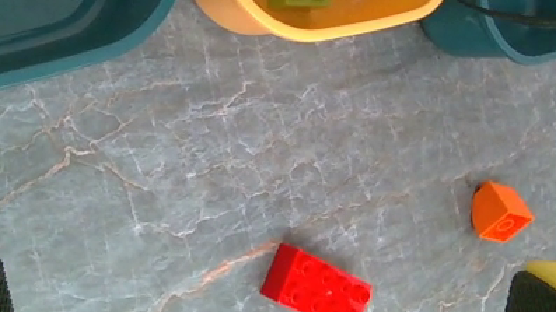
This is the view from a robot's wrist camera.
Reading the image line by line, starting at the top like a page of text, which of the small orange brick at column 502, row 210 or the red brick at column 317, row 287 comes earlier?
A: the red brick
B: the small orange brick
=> B
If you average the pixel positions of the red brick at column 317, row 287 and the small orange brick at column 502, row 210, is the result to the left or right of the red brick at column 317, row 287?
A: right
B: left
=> A
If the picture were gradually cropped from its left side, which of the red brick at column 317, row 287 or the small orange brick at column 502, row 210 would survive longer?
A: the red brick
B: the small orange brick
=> B
